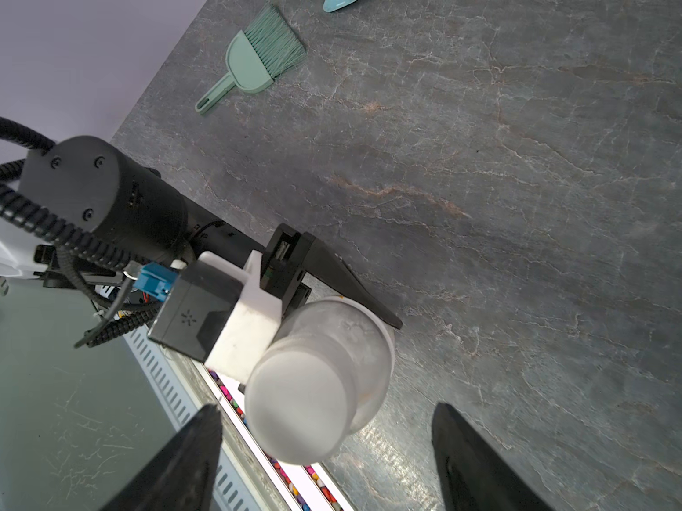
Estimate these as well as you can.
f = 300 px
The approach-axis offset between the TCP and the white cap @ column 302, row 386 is 13 millimeters.
